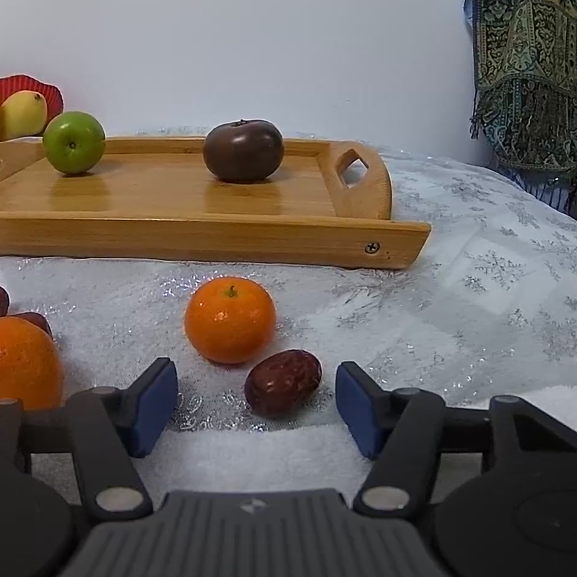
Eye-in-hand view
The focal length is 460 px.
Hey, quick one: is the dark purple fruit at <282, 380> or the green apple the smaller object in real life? the dark purple fruit
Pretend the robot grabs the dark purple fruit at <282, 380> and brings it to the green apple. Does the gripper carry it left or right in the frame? left
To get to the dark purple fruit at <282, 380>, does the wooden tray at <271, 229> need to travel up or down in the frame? down
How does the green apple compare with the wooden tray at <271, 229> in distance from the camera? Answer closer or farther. farther
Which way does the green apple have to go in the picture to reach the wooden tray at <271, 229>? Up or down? down
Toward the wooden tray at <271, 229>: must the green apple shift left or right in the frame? right
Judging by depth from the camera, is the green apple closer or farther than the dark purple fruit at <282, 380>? farther
